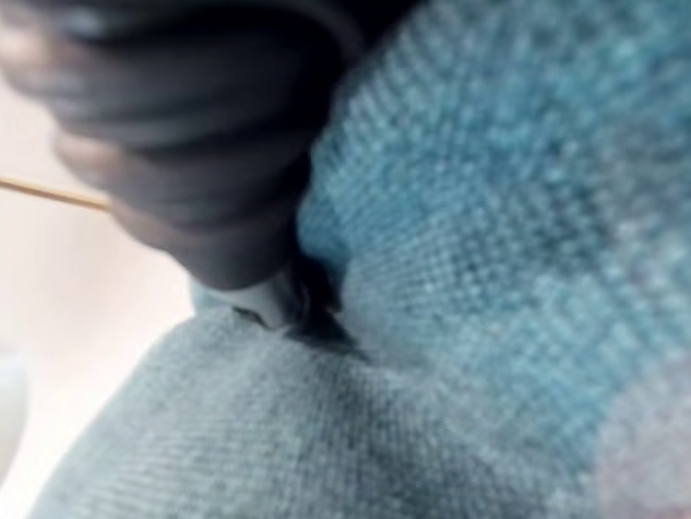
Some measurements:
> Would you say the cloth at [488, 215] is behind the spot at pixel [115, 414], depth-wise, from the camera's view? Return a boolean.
False
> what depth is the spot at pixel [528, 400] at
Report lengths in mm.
70 mm.
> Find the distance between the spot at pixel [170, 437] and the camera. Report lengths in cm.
7.8 cm.
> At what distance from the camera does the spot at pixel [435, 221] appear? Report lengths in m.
0.072 m.
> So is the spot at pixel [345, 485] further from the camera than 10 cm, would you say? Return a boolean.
False
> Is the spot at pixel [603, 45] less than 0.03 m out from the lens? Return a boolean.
False
